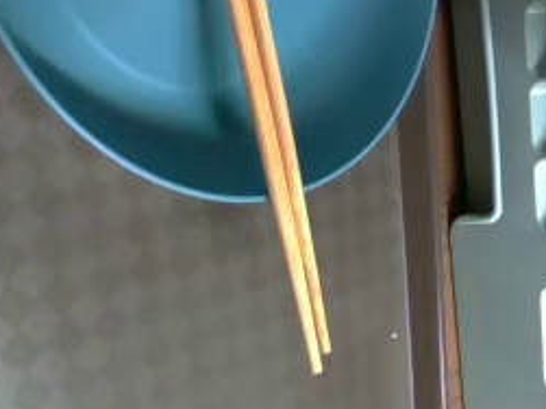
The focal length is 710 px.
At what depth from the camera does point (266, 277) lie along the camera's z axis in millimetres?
327

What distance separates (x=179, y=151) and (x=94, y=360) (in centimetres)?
8.8

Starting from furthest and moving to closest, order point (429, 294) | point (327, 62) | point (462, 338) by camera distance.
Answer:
1. point (462, 338)
2. point (429, 294)
3. point (327, 62)

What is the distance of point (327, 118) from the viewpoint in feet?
0.98

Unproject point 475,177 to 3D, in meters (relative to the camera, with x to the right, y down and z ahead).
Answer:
(0.115, -0.015, 0.396)

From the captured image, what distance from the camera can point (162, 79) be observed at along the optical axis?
0.945ft

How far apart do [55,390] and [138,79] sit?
0.403 feet

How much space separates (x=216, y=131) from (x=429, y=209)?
0.14 meters

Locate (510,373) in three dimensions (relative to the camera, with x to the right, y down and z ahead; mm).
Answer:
(139, 99, 401)

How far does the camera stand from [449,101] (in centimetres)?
39.7

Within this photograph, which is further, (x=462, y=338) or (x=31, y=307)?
(x=462, y=338)

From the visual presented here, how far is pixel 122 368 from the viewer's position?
0.28 m

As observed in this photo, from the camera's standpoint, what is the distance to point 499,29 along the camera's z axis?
0.36m

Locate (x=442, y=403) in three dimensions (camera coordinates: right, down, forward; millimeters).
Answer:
(98, 115, 398)

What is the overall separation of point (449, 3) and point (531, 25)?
5.4 centimetres

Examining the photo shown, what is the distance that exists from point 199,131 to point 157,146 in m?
0.03

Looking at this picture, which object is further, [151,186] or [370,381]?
[370,381]

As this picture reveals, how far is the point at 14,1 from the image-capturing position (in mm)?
246

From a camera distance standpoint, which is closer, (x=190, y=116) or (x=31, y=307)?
(x=31, y=307)

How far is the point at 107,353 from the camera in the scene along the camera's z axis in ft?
0.92

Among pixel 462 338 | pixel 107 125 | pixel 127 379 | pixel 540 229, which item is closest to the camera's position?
pixel 107 125

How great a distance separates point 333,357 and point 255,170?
126 mm

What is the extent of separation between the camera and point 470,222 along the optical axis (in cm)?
39.8
